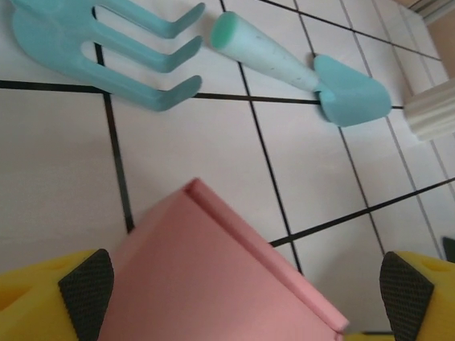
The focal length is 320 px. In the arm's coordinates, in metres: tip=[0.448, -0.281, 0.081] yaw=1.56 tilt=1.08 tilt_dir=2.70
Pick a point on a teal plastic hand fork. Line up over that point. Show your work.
Teal plastic hand fork: pixel (99, 35)
Spot straight below the gripper: (147, 281)
Gap right in the image ≈ -0.047 m
Gap up in the image ≈ 0.117 m
Image right, in the arm's axes = (cos(yaw), sin(yaw)) = (cos(1.56), sin(1.56)) = (0.011, 1.000)
Image up, in the arm's axes = (-sin(yaw), cos(yaw)) = (-1.000, 0.011)
Move = gap right × image right + gap up × image up = -0.047 × (0.011, 1.000) + 0.117 × (-1.000, 0.011) = (-0.118, -0.046) m
New position = tip + move = (0.448, -0.281) + (-0.118, -0.046) = (0.330, -0.327) m
Distance to move = √((-0.118)² + (-0.046)²) = 0.127 m
Lined up already (within 0.02 m)? 0.127 ≥ 0.02, so no
